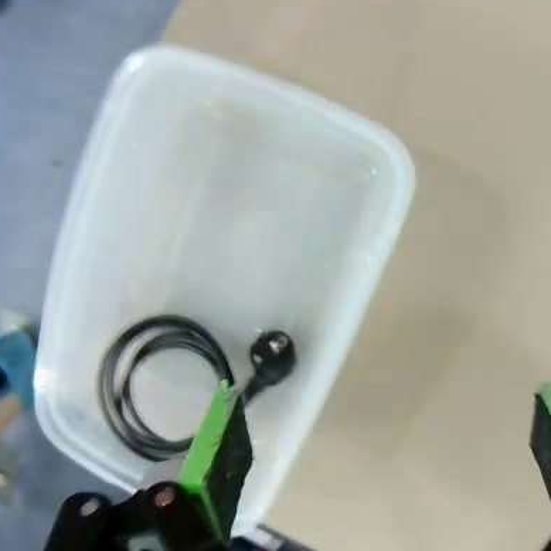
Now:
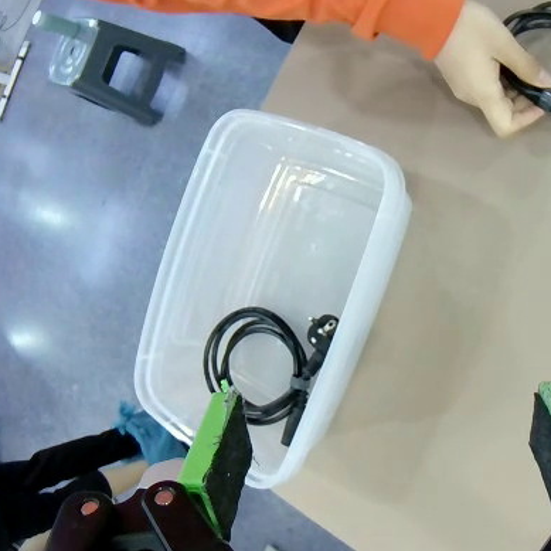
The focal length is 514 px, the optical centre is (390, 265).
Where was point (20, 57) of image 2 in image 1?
out of view
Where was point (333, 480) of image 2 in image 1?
[284, 488]
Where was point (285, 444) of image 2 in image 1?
hidden
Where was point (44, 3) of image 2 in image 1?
out of view
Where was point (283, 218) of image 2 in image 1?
[206, 186]
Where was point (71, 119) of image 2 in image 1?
out of view
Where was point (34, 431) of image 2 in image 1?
out of view
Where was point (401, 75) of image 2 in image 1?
[376, 1]
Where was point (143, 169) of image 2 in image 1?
out of view
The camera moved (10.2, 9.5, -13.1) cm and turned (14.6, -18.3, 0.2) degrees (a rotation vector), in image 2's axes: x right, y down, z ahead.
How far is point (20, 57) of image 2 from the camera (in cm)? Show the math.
Match in image 1: out of view, so can't triangulate
Estimated depth ≈ 225.8 cm
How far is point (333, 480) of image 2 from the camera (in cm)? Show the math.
Match in image 1: (284, 488)
Lens distortion: too large to triangulate
Estimated depth ≈ 54.3 cm
